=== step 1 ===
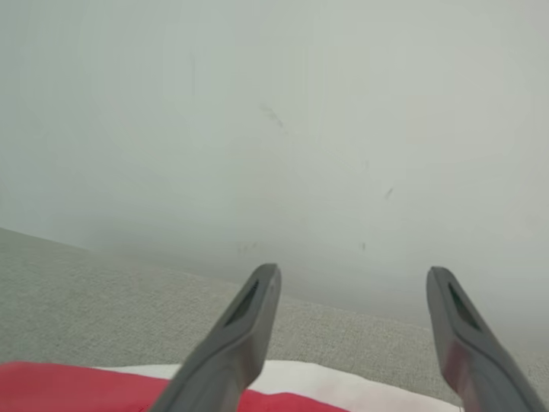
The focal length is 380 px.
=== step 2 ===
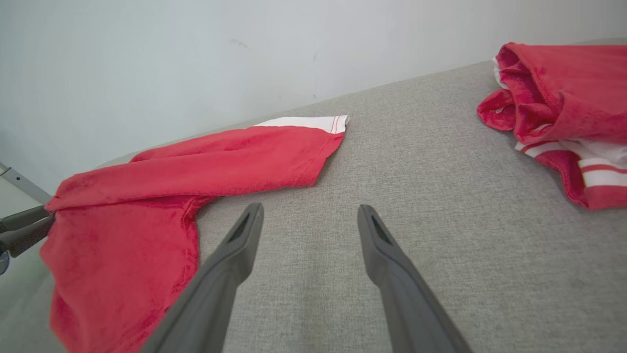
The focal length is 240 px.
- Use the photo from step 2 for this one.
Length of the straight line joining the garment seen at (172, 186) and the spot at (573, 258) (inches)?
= 11.5
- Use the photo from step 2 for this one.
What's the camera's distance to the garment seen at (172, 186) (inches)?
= 8.8
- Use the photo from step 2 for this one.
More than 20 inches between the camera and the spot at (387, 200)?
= Nope.
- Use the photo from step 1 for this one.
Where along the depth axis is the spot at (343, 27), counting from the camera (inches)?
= 15.3
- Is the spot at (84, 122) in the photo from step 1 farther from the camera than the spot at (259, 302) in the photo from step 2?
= Yep.
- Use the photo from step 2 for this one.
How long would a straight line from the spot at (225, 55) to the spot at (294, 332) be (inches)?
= 24.2
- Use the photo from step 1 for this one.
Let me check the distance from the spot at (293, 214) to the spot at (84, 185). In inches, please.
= 14.7
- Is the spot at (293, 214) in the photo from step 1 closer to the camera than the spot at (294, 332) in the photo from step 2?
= Nope.
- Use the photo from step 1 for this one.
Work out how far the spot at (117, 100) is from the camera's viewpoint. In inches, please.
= 22.3
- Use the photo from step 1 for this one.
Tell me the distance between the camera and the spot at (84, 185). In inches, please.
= 27.4
